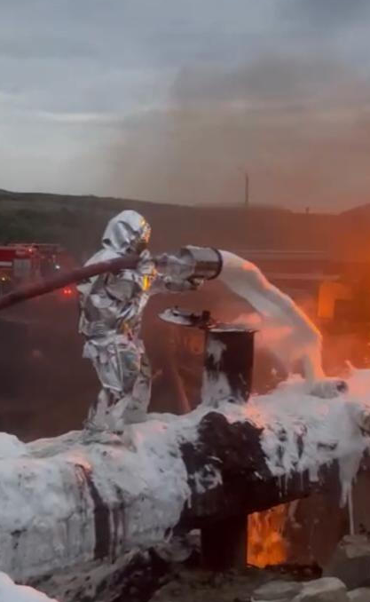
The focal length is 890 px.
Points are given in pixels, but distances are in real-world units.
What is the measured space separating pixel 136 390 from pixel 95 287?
84cm

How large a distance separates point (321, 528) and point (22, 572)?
11.5ft

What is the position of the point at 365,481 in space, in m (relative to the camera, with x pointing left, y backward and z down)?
(-1.49, -7.40, 1.49)

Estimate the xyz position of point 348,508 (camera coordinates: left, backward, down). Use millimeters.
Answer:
(-1357, -7421, 1722)

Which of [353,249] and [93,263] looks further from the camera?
[353,249]

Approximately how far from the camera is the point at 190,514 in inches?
236

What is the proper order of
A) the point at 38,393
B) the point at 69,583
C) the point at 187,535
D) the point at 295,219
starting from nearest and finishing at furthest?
the point at 69,583 < the point at 187,535 < the point at 38,393 < the point at 295,219

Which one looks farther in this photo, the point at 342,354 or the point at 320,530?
the point at 342,354

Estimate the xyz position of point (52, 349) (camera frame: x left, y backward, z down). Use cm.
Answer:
(341, -2290, 125)

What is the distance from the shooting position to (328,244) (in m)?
51.3

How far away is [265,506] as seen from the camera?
6.63 meters

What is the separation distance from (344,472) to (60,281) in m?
3.01

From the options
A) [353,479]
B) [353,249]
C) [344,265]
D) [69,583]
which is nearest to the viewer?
[69,583]

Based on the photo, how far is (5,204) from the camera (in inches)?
2961

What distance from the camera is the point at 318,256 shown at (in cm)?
3797

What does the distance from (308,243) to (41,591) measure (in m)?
50.4

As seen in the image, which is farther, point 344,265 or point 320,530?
point 344,265

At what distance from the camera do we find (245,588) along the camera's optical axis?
4681 millimetres

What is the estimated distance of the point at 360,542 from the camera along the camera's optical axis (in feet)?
15.7

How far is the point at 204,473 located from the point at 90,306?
1394 millimetres

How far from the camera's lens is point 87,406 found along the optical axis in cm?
2010

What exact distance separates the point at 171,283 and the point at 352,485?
95.6 inches

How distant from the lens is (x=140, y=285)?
19.8 ft
